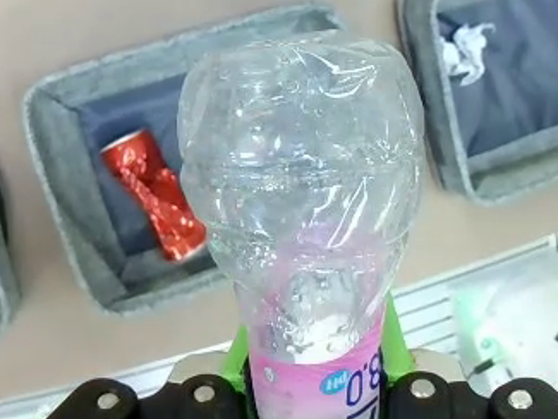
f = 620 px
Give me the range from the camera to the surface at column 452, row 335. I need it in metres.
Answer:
0.880 metres.
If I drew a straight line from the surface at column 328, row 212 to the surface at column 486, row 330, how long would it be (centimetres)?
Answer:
83.0 centimetres.
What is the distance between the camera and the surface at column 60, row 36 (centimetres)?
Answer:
54.6 centimetres.
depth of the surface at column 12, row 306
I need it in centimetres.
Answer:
53.9 centimetres.
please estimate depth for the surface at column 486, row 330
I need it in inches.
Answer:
33.7 inches.
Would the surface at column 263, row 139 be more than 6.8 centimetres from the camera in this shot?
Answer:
Yes.
